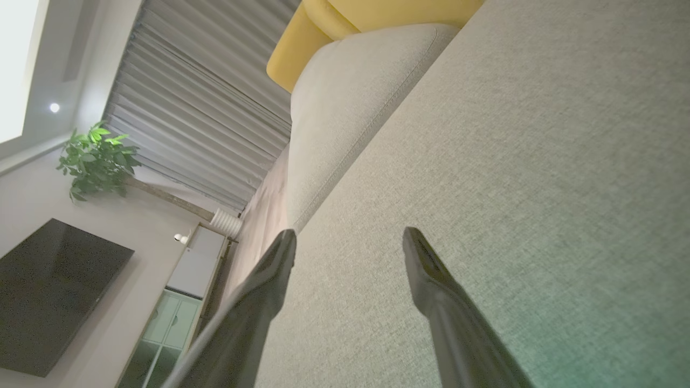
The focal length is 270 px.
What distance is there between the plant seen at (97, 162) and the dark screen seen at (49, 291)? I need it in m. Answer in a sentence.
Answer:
I'd say 1.40 meters.
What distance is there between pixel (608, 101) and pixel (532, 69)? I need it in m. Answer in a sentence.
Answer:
I'd say 0.07 meters.
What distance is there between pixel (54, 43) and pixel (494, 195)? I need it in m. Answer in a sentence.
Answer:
I'd say 3.84 meters.
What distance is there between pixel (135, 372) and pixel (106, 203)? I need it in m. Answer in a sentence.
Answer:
I'd say 1.91 meters.
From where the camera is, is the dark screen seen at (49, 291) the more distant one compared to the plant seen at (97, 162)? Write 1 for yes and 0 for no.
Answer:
0
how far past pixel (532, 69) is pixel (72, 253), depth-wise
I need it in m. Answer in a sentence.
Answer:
It's 1.97 meters farther away.
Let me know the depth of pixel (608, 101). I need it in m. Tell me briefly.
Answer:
Estimated at 0.13 meters.
